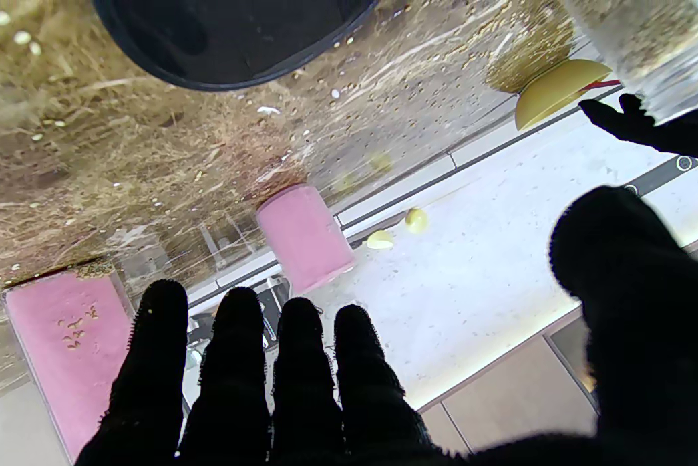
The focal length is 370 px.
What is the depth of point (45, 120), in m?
0.11
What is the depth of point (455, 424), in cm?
61.6
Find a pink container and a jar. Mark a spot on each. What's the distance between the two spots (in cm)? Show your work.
Pink container: at (305, 238), depth ≈ 28.5 cm
Jar: at (673, 44), depth ≈ 10.5 cm
Offset in the image plane ≈ 12.6 cm
Depth offset = 28.5 - 10.5 = 18.0 cm
Total distance = sqrt(offset in the image plane^2 + depth offset^2) = sqrt(12.6^2 + 18.0^2) = 22.0 cm
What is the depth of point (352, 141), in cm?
27.2
